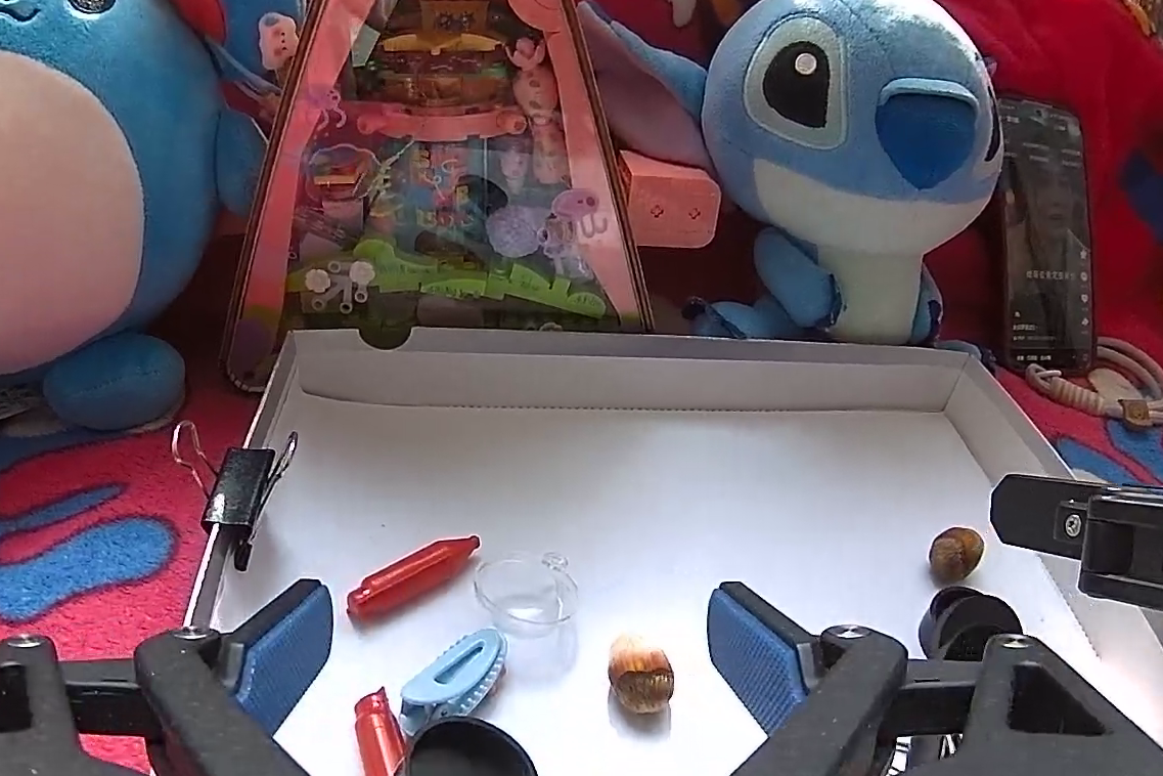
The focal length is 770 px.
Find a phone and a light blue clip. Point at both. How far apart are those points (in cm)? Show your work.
Phone: at (1042, 204), depth ≈ 36.2 cm
Light blue clip: at (463, 675), depth ≈ 18.8 cm
Offset across the image ≈ 37.3 cm
Depth offset = 36.2 − 18.8 = 17.4 cm
Total distance = √(offset across the image² + depth offset²) = √(37.3² + 17.4²) = 41.2 cm
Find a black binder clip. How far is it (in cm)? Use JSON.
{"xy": [235, 489], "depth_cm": 20.7}
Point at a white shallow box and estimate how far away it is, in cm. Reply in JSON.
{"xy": [679, 467], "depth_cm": 28.2}
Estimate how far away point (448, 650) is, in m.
0.197
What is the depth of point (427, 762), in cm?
16.4
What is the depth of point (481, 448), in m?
0.281
